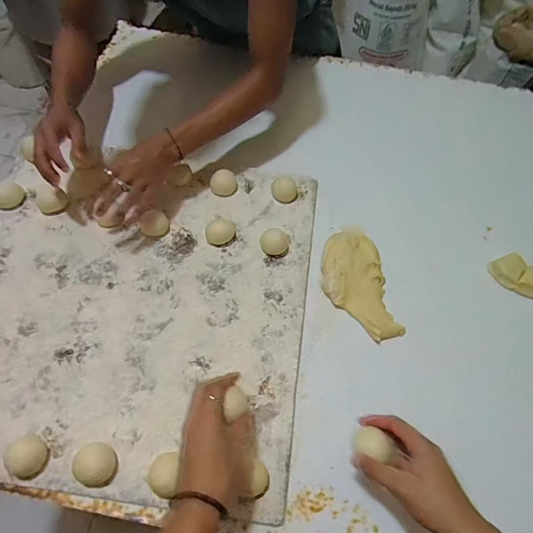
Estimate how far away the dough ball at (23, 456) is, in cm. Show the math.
Endpoints: (25, 434), (25, 479)
Real size ≈ 5.6 cm
Size in the image = 479 − 434 = 45 px
Focal length ≈ 390 px
Depth = focal length × real size ÷ size in the image = 390 × 5.6 ÷ 45 = 48.5 cm
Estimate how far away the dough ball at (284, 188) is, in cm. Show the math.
Endpoints: (285, 175), (285, 204)
Real size ≈ 5.2 cm
Size in the image = 204 − 175 = 29 px
Depth = focal length × real size ÷ size in the image = 390 × 5.2 ÷ 29 = 69.9 cm
